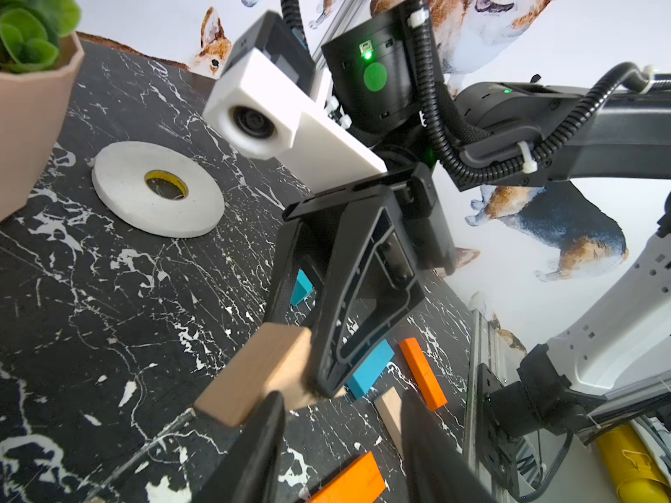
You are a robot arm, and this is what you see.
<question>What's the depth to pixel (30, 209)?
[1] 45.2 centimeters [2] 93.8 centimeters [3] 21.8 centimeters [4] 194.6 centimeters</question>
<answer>3</answer>
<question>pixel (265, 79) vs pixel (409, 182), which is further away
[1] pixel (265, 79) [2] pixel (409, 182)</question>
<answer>2</answer>
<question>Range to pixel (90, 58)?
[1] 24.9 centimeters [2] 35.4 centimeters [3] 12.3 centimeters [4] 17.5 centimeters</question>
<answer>2</answer>
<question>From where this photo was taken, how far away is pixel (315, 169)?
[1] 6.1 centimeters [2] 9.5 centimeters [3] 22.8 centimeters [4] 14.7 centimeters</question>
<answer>4</answer>
